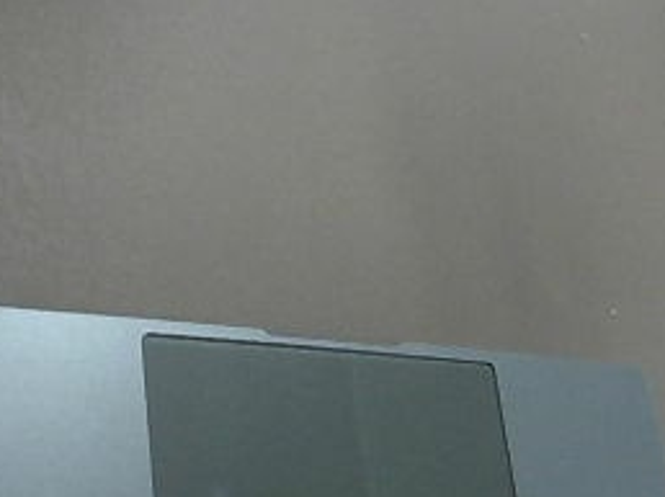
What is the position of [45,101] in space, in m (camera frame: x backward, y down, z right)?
(-0.338, -0.042, -0.082)

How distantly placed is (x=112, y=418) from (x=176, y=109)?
10.5 centimetres

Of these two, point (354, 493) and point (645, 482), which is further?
point (645, 482)

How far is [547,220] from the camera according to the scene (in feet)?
1.527

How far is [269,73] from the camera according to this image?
39.8 cm

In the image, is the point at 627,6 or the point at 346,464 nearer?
the point at 346,464

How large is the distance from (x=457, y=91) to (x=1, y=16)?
0.184 meters

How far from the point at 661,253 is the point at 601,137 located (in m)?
0.054

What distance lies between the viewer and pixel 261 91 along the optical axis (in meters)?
0.393

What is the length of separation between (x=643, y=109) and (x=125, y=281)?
28.5 centimetres

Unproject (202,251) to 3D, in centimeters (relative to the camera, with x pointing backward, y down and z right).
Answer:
(-35.6, 0.1, -3.9)

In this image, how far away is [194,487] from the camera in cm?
31.7

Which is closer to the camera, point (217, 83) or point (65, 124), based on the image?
point (65, 124)

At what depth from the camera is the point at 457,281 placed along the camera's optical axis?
1.383ft

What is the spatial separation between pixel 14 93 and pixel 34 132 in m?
0.012

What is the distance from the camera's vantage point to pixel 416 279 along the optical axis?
1.342 feet

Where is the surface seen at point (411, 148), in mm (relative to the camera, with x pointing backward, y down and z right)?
(-430, -36, 28)

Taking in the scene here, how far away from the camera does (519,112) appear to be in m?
0.476

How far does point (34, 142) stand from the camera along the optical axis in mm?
332

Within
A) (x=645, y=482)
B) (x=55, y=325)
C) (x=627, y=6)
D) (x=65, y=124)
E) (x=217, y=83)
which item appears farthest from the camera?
(x=627, y=6)

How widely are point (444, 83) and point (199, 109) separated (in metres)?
0.117

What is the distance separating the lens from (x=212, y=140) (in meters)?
0.372

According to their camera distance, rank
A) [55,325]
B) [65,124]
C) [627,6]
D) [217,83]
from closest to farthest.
[55,325]
[65,124]
[217,83]
[627,6]
